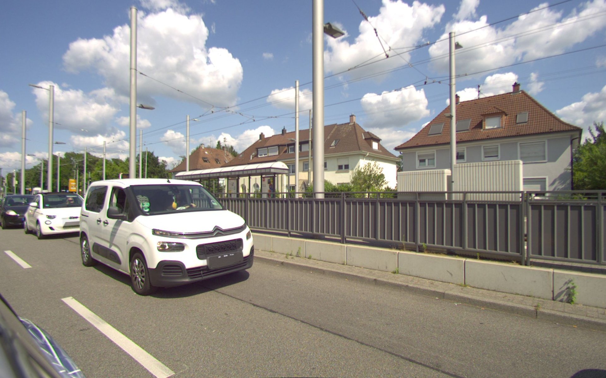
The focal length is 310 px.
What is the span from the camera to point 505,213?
432 centimetres

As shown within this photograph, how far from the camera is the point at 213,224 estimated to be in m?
4.79

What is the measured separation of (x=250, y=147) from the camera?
53.0 meters

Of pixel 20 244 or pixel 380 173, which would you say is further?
pixel 380 173

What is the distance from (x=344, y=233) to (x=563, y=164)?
86.0ft

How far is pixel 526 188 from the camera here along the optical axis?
4.22 m

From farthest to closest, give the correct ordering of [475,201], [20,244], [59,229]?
[59,229], [20,244], [475,201]

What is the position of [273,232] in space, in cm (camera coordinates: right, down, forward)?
(-62, 106, 775)

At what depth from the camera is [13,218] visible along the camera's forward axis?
1342cm

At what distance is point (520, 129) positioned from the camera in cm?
2578

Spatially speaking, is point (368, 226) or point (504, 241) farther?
point (368, 226)

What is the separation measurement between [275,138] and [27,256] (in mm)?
43780

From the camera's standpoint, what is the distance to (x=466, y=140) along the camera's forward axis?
2764 centimetres

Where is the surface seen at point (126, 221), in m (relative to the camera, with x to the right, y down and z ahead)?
(-2.73, 0.52, 4.99)

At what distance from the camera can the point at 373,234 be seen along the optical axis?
5.53 metres

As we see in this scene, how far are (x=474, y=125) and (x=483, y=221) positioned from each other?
2897cm

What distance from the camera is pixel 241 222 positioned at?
5327mm

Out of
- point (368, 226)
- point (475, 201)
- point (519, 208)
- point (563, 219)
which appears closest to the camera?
point (563, 219)

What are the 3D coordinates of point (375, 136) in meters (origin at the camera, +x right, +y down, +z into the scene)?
(9.71, -6.31, 39.80)

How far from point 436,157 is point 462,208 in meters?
27.5

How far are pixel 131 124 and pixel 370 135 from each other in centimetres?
3058

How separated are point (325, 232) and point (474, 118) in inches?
1164

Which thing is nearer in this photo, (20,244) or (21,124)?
(20,244)
